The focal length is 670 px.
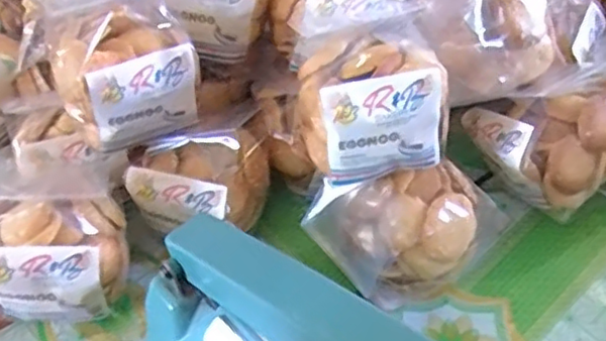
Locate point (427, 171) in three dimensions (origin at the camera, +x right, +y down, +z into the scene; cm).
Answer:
(8.2, 0.0, 43.6)

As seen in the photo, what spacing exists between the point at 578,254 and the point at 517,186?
0.072m

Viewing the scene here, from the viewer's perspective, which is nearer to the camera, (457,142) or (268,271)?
(268,271)

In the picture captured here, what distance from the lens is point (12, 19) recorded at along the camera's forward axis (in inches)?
24.24

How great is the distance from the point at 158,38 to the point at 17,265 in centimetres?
17.1

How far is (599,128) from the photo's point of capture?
44.2 centimetres

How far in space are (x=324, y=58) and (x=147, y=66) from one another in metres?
0.113

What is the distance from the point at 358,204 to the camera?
435 mm

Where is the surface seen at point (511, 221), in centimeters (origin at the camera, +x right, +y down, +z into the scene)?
(15.7, 3.8, 50.3)

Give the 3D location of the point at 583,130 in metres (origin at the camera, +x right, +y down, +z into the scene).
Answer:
(0.184, -0.026, 0.440)

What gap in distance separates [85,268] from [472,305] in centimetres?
25.8

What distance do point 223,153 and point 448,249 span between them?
16.1 cm

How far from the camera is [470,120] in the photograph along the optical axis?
0.490 m

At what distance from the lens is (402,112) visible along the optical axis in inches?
15.41

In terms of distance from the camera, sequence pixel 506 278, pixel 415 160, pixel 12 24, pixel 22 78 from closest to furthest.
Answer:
pixel 415 160, pixel 506 278, pixel 22 78, pixel 12 24

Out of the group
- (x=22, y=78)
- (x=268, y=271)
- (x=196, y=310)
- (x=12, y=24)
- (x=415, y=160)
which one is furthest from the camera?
(x=12, y=24)

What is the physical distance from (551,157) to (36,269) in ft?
1.103

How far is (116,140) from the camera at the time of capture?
0.446 meters

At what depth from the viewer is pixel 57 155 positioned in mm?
468

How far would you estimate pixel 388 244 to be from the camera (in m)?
0.415

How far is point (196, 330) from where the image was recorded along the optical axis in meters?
0.381

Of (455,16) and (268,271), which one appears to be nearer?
(268,271)
